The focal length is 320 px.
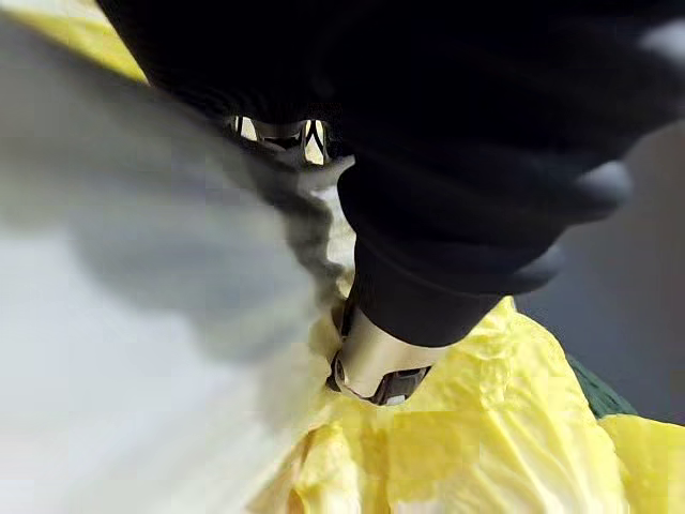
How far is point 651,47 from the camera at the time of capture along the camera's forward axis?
0.116 feet

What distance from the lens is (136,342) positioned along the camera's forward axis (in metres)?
0.080

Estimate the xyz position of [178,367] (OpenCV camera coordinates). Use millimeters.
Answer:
(-45, 26, 85)

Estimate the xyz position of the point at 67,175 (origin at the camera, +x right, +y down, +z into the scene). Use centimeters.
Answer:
(-6.9, -2.3, 8.0)

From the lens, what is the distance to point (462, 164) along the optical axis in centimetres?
5.0

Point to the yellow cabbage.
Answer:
(481, 427)

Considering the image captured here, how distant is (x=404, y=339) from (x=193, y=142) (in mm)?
81

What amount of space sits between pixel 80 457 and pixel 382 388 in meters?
0.074

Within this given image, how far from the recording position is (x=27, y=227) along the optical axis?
0.073 meters

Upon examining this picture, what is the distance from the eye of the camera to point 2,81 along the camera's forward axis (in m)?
0.069

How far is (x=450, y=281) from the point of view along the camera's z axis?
62 millimetres

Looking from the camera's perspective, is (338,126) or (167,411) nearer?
(338,126)

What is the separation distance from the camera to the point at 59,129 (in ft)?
0.256

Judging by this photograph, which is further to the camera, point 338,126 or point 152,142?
point 152,142

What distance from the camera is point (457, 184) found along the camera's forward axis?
52mm

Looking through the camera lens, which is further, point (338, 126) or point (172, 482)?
point (172, 482)

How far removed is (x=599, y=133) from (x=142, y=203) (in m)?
0.099
